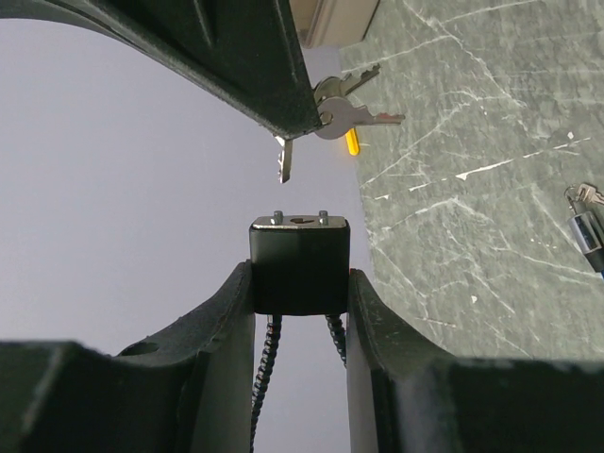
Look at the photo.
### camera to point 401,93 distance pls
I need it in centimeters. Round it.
Approximately 67 cm.

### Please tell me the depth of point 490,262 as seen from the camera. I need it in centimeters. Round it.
It's about 54 cm away.

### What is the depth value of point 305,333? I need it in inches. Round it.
About 30 in.

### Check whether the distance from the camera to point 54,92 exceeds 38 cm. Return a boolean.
True

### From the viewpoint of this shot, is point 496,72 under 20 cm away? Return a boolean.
False

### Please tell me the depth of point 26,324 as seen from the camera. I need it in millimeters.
Close to 624 mm.

